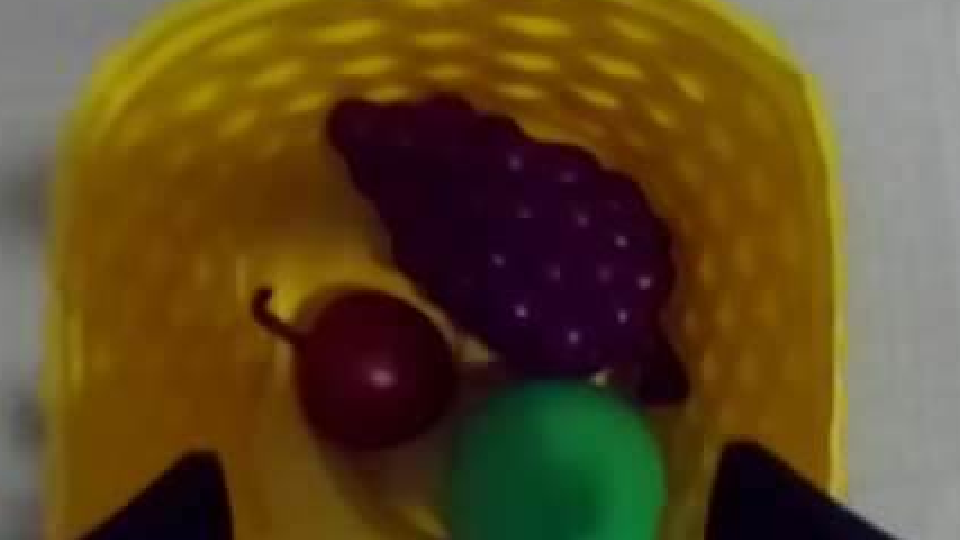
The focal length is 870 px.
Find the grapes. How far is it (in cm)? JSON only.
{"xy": [518, 237], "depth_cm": 25.7}
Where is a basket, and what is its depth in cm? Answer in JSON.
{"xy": [124, 147], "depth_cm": 22.3}
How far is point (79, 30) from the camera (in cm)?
33.5
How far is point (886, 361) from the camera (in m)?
0.288
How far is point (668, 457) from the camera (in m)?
0.270
